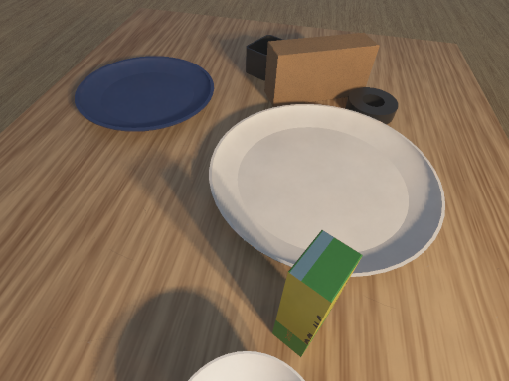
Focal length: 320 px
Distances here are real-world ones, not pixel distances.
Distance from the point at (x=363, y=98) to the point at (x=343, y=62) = 63 millimeters
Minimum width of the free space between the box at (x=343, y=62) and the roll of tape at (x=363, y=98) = 7 millimeters
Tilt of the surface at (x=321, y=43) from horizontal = 0 degrees
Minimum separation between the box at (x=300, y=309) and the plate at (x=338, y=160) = 20 millimeters
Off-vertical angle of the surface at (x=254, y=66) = 0 degrees
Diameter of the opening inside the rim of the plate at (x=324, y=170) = 257 millimeters
